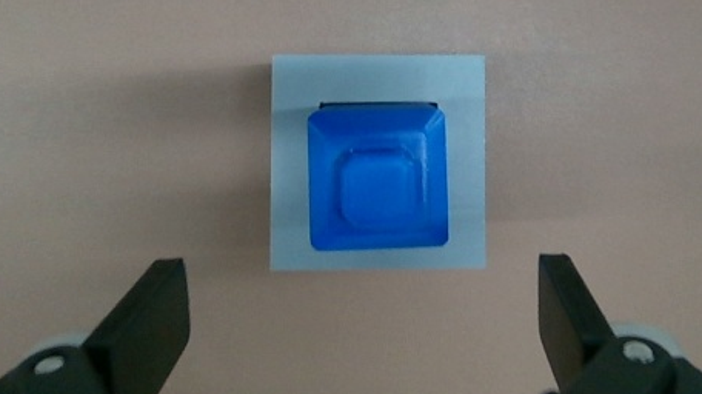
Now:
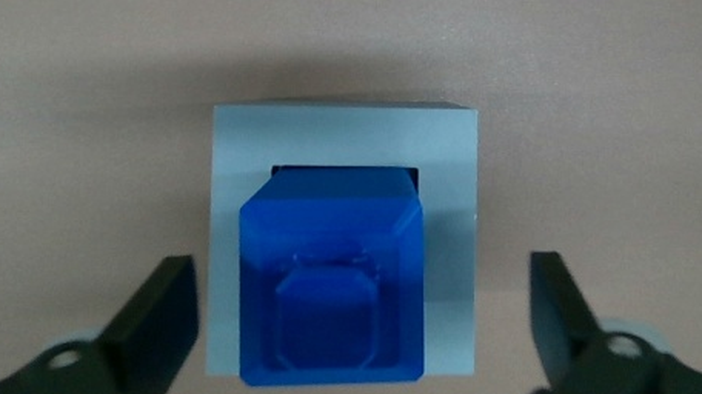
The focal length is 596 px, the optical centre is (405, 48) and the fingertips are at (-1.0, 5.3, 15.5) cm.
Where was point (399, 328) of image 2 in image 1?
[429, 201]
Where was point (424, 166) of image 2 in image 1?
[442, 102]
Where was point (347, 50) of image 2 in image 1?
[372, 17]
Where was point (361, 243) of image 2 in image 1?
[399, 139]
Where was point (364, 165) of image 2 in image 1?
[394, 101]
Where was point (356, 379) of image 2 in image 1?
[397, 243]
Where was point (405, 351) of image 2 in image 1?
[433, 220]
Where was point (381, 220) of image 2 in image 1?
[414, 125]
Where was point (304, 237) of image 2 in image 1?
[356, 136]
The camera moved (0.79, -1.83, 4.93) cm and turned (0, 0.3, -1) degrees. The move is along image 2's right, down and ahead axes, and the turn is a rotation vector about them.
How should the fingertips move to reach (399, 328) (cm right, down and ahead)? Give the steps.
Same point in image 1: (429, 201)
Lens distortion: small
With the camera's turn undone = (429, 201) rotated by (0, -0.3, 1) degrees = (423, 201)
Shift in y = 201 - 328 = -127 px
Pixels from centre = 201 - 48 = 153 px
Depth = (focal length · move down - pixels from centre · move ahead) / shift = (596 · (-1.83) - 153 · 4.93) / (-127) = (-1090.68 - 754.29) / (-127) = -1844.97 / (-127) = 14.5 cm
Right of the camera = (x - centre x) · depth / focal length = (399 - 405) · 14.5 / 596 = -0.1 cm
Down from the camera = (y - centre y) · depth / focal length = (328 - 48) · 14.5 / 596 = 6.8 cm
Offset = (right, down, depth) - fingertips = (-0.1, 6.8, 14.5) - (-1.0, 5.3, 15.5) = (0.9, 1.5, -1.0) cm
Would closing now pinch that exact spot? maybe
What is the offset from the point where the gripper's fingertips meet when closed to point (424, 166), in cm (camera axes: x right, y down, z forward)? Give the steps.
Same point in image 1: (442, 102)
Lens distortion: small
With the camera's turn undone = (442, 102) rotated by (0, -0.3, 1) degrees = (438, 103)
Shift in y = 103 - 166 = -63 px
Pixels from centre = 103 - 48 = 55 px
Depth = (focal length · move down - pixels from centre · move ahead) / shift = (596 · (-1.83) - 55 · 4.93) / (-63) = (-1090.68 - 271.15) / (-63) = -1361.83 / (-63) = 21.6 cm
Right of the camera = (x - centre x) · depth / focal length = (424 - 405) · 21.6 / 596 = 0.7 cm
Down from the camera = (y - centre y) · depth / focal length = (166 - 48) · 21.6 / 596 = 4.3 cm
Offset = (right, down, depth) - fingertips = (0.7, 4.3, 21.6) - (-1.0, 5.3, 15.5) = (1.7, -1.0, 6.1) cm
Would closing now pinch that exact spot? no
